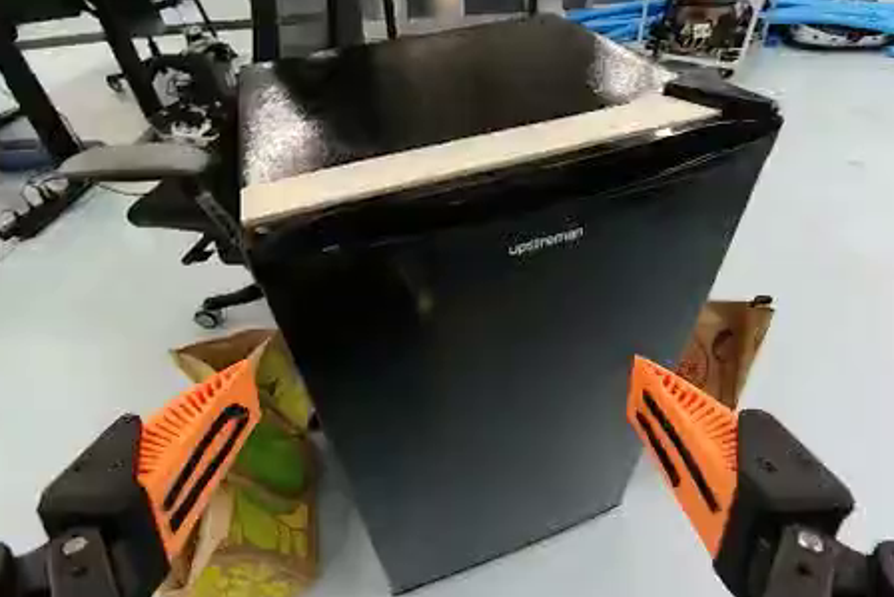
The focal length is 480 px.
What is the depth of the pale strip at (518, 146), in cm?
42.3
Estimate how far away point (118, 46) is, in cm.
200.1
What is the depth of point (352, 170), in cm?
39.4
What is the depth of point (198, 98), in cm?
217.6
